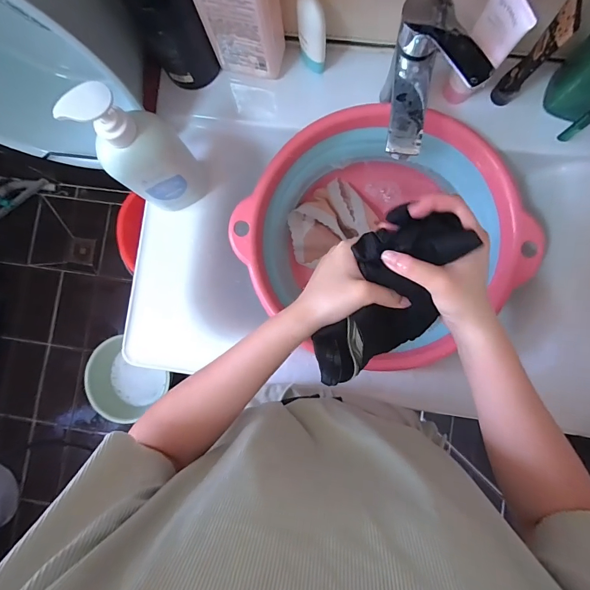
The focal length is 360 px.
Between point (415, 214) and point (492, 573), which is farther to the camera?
point (415, 214)

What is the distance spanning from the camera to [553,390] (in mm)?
502

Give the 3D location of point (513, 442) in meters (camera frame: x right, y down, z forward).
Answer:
(0.195, 0.132, 0.317)

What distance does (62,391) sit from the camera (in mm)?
1521

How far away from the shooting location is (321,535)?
21.5cm

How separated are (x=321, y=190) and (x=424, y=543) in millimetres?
487

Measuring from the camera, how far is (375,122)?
0.487 meters

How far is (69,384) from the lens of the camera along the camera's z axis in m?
1.534

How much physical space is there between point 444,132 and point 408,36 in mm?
132

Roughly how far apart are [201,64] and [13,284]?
1510 millimetres

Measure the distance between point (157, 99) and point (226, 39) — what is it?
0.509ft

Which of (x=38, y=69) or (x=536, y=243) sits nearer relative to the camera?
(x=536, y=243)

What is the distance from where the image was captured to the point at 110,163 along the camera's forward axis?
395 mm

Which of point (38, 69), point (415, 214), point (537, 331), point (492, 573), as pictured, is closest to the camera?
point (492, 573)

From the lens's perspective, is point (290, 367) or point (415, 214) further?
point (290, 367)

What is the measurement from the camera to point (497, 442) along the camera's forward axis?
1.088ft

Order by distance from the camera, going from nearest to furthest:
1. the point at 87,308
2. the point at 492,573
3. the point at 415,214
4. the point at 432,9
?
1. the point at 492,573
2. the point at 415,214
3. the point at 432,9
4. the point at 87,308

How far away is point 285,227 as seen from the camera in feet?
1.843

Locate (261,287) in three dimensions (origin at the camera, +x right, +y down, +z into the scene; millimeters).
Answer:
(-47, -10, 501)

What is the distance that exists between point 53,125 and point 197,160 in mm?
380

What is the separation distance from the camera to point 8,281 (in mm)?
1519

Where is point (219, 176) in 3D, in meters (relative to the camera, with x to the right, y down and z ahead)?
(-0.114, -0.179, 0.537)

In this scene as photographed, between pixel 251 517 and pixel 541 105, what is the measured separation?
604mm
